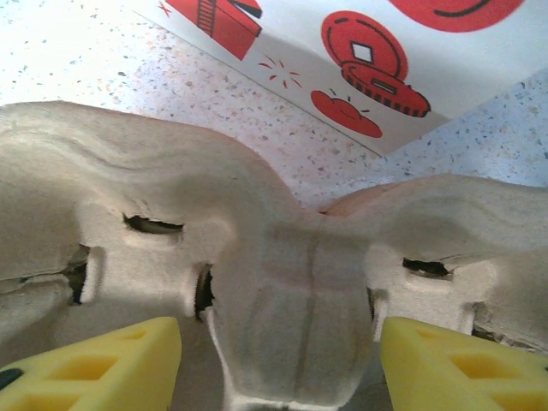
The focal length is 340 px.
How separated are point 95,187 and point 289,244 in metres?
0.059

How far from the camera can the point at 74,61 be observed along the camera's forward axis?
0.628 ft

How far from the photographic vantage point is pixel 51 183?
0.096 metres

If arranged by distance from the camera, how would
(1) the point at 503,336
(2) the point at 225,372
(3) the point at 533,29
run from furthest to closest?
(1) the point at 503,336 → (2) the point at 225,372 → (3) the point at 533,29

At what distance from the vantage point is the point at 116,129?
0.084 meters

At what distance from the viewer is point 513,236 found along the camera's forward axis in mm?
104

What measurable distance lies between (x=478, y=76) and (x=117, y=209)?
11.8cm

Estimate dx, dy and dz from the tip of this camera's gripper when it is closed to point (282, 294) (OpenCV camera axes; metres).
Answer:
(0.001, -0.010, 0.003)

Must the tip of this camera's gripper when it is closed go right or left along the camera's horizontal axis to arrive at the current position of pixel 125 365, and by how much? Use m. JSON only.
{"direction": "left", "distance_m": 0.031}

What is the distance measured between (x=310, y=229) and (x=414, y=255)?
0.138 feet

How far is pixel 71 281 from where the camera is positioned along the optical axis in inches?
4.64

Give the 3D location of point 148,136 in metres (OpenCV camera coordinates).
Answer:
(-0.033, -0.019, 0.087)

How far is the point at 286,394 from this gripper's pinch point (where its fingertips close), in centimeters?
1.9

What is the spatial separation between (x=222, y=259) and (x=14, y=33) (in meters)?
0.193

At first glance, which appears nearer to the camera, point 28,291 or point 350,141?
point 28,291

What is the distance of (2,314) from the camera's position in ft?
0.323

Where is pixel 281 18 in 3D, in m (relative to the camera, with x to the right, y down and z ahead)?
(0.002, -0.073, 0.127)

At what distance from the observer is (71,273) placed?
0.118m

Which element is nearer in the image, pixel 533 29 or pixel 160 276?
pixel 533 29

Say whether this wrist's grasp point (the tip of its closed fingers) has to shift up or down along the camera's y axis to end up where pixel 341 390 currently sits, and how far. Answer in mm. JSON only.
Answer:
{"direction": "down", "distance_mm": 18}

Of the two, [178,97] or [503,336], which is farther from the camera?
[178,97]

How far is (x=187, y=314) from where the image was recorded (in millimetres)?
118

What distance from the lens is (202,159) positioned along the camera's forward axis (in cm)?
9.1

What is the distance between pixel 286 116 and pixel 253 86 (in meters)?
0.026

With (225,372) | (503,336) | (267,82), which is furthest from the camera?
(267,82)

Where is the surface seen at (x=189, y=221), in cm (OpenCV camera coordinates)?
(-2.9, 0.4, 11.2)

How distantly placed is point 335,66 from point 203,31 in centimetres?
8.1
